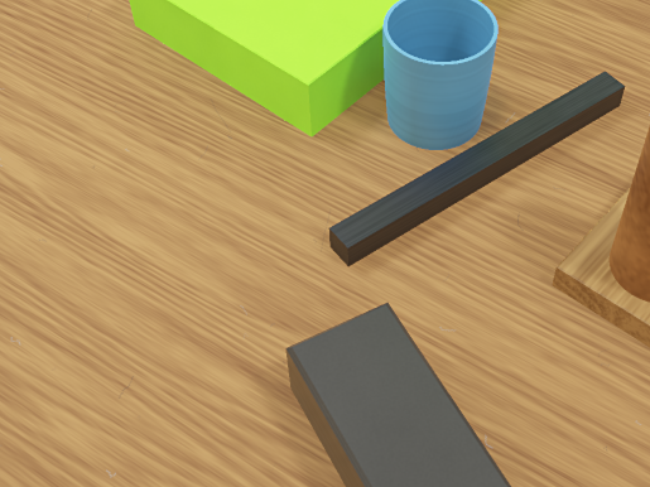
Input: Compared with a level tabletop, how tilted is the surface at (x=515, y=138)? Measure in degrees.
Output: 0°.
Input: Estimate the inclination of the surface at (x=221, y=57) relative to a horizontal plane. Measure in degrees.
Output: 90°.
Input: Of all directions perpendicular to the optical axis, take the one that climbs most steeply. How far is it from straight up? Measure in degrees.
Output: 52°.
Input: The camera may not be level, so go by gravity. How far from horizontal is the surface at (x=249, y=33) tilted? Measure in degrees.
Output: 0°.
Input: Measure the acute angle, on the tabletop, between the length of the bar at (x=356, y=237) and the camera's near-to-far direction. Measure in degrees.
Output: 58°.
